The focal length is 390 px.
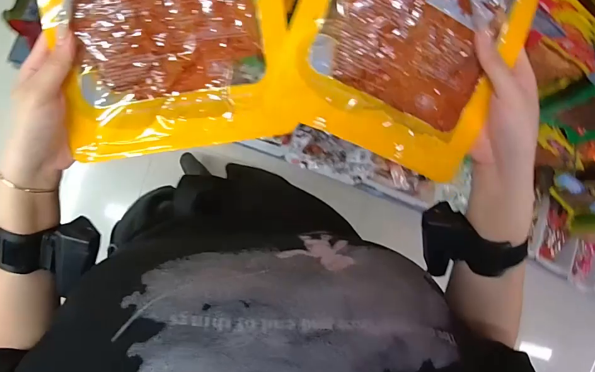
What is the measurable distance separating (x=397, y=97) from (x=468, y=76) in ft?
0.216

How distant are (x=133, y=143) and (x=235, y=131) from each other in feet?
0.254

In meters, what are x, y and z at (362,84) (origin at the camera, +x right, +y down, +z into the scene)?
(0.053, -0.077, 0.290)

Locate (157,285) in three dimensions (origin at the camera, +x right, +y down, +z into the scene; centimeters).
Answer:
(-7.3, 5.3, 19.0)

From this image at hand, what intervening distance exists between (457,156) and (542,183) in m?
1.508

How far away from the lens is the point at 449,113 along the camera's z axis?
30.4cm

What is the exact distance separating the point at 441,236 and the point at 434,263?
0.038 meters

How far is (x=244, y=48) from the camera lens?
26.5cm

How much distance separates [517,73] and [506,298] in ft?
0.665

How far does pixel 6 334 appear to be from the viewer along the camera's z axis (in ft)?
0.793

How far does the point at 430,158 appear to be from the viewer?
0.323 meters

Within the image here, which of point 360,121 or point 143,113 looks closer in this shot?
point 143,113

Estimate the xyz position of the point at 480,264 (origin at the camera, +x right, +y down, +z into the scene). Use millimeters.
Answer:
(171, 65, 320)

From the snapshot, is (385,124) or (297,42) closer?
(297,42)

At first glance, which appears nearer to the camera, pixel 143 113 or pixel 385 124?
pixel 143 113

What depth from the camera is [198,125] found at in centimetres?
27.7

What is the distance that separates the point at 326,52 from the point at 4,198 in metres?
0.266

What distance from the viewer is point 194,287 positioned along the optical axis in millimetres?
190

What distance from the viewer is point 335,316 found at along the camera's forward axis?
0.190 meters

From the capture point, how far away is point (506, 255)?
31.3 centimetres

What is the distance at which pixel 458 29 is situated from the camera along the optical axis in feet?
0.887
